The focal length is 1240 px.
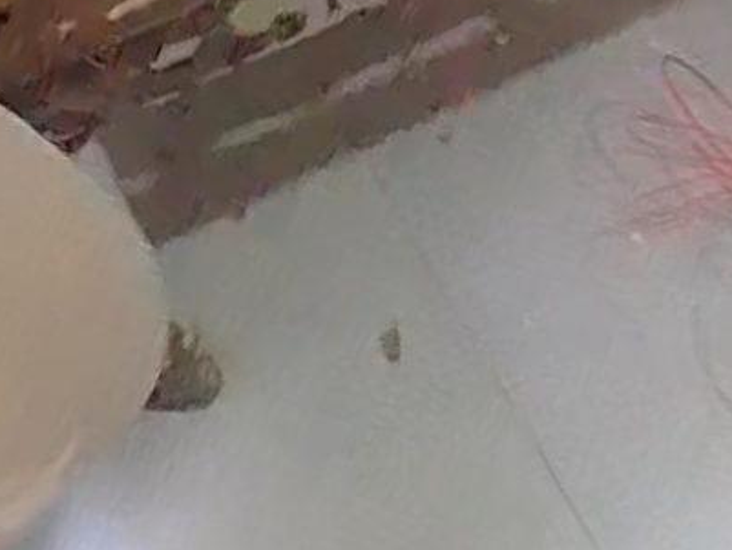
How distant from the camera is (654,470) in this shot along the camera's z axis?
30.41 inches

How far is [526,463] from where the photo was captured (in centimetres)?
78.1

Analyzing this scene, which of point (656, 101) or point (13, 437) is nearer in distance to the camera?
point (13, 437)

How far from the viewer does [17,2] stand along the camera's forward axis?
0.444 m

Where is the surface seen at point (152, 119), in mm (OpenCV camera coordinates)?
(-78, -58, 474)

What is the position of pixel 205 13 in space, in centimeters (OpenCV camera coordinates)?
(-5.6, -9.2, 44.7)

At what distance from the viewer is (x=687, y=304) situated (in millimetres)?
795

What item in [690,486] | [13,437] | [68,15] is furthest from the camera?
[690,486]

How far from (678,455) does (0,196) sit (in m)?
0.535

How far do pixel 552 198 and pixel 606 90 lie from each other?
0.269 feet

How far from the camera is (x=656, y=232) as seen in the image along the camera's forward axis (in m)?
0.808

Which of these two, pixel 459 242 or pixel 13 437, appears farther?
pixel 459 242

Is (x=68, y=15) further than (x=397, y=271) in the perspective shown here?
No

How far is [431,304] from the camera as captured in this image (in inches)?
31.80

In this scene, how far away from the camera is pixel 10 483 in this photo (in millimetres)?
361

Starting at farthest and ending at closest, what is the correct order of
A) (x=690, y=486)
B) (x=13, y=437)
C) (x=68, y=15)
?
(x=690, y=486), (x=68, y=15), (x=13, y=437)

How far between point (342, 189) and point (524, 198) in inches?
4.76

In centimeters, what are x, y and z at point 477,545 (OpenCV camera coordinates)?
(6.9, 16.8, 76.9)

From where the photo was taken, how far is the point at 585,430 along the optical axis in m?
0.784

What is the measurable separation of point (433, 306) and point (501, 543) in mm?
157

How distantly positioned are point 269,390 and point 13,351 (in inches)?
17.72

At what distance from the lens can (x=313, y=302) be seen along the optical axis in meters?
0.807

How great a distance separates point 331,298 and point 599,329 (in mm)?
175
